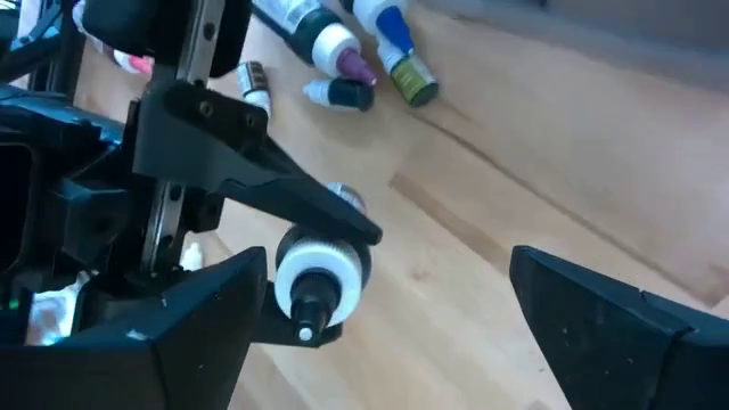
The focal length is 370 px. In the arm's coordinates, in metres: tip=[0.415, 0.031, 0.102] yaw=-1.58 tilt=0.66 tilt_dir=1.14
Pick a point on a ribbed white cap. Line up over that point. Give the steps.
Ribbed white cap: pixel (325, 264)
Spot straight below the gripper: (501, 222)
Error right in the picture ≈ -0.020 m
Error up in the picture ≈ 0.000 m
Picture right, in the arm's axes = (cos(yaw), sin(yaw)) = (cos(-1.58), sin(-1.58)) = (-0.009, -1.000)
Picture up, in the arm's axes = (-sin(yaw), cos(yaw)) = (1.000, -0.009)
Move = error right × picture right + error up × picture up = -0.020 × (-0.009, -1.000) + 0.000 × (1.000, -0.009) = (0.000, 0.020) m
New position = tip + move = (0.415, 0.031) + (0.000, 0.020) = (0.415, 0.051) m
Length of the move = √(0.000² + 0.020²) = 0.02000 m
Lined up before moving (within 0.02 m)? 0.02000 ≥ 0.02, so no
